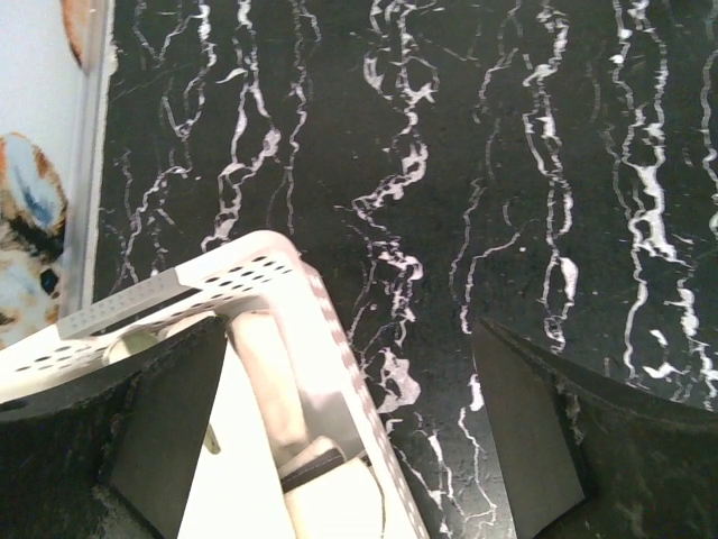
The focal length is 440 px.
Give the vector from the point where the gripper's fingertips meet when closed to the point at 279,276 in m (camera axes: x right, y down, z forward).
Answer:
(-0.046, -0.016, 0.141)

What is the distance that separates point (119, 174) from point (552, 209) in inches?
12.64

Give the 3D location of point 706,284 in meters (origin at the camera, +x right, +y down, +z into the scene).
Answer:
(0.220, 0.007, 0.268)

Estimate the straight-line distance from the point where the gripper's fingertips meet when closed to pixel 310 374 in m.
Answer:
0.157

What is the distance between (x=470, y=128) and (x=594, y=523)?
0.270 metres

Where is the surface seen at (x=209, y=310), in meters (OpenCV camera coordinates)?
(-0.095, 0.025, 0.296)

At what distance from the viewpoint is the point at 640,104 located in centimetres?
28.5

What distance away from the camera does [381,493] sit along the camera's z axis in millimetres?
236

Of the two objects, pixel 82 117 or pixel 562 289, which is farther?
pixel 82 117

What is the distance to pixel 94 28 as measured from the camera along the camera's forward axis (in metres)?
0.408

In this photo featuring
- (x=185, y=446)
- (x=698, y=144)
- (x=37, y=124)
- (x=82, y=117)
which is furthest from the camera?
(x=82, y=117)

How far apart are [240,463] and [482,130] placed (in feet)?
0.863

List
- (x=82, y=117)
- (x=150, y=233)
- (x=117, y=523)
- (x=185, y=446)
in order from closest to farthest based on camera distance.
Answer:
1. (x=117, y=523)
2. (x=185, y=446)
3. (x=150, y=233)
4. (x=82, y=117)

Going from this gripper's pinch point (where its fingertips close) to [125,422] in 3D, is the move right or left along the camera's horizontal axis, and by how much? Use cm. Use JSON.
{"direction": "left", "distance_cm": 4.3}

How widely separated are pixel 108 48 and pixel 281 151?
179 millimetres

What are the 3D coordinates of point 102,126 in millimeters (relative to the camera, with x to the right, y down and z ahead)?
(-199, -118, 350)

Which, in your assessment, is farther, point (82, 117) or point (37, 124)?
point (82, 117)

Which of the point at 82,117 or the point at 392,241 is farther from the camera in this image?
the point at 82,117

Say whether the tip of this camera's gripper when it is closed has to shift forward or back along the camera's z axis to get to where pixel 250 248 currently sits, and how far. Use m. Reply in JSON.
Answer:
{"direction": "forward", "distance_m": 0.081}

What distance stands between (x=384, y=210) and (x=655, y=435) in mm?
256

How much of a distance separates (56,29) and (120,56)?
0.087m

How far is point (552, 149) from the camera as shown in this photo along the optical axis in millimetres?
291

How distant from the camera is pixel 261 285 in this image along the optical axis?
29.4 centimetres

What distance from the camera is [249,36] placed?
336 mm

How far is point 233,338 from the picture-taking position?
0.914 feet

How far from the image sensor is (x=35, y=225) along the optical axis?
0.365m

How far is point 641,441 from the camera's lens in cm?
6.3
